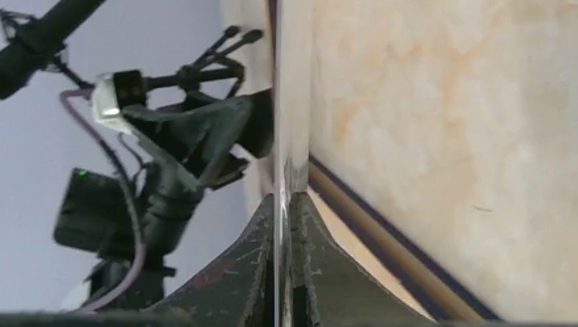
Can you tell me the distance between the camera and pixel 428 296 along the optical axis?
27.2 cm

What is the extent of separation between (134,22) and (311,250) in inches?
35.09

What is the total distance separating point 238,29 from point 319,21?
0.380m

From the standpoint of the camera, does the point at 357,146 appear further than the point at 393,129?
Yes

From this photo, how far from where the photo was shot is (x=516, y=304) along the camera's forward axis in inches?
8.27

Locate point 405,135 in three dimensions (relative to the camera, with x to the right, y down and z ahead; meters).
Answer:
(0.058, -0.014, 0.282)

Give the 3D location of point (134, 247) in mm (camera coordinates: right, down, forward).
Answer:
(-148, 80, 558)

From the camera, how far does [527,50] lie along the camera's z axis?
7.00 inches

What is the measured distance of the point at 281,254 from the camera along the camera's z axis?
10.3 centimetres

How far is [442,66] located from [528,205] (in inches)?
2.82

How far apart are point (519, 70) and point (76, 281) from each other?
919 mm

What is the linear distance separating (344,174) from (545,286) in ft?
0.683

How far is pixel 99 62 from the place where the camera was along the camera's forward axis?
920mm

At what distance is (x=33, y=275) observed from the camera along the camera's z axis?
0.953 meters

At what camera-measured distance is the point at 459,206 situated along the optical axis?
24.0cm

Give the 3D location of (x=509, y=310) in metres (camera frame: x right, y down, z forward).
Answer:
(0.083, 0.055, 0.216)

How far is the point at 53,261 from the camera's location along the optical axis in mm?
956

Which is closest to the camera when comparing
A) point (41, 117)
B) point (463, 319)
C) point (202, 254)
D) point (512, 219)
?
point (512, 219)

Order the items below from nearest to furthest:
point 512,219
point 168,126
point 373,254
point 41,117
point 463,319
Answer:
point 512,219, point 463,319, point 373,254, point 168,126, point 41,117

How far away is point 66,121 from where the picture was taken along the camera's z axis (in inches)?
36.38

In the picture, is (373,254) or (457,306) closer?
(457,306)

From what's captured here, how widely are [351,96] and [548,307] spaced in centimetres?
19.1

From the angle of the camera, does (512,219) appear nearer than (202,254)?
Yes
